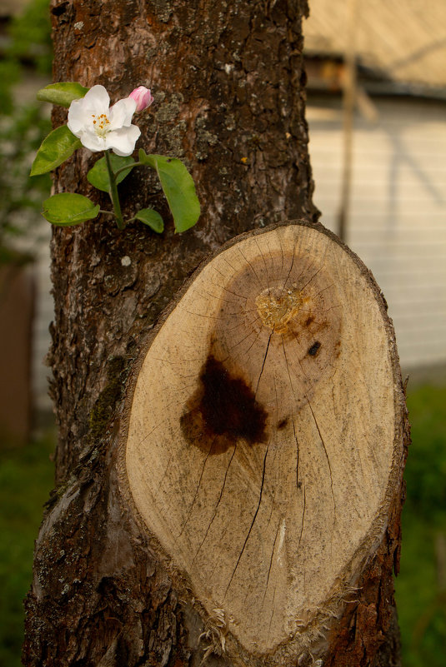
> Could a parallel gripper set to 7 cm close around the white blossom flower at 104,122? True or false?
true
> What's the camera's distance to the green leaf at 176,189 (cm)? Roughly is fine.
48 cm
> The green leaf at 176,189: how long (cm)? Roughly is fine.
5 cm
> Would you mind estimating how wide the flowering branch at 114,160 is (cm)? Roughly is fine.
8 cm
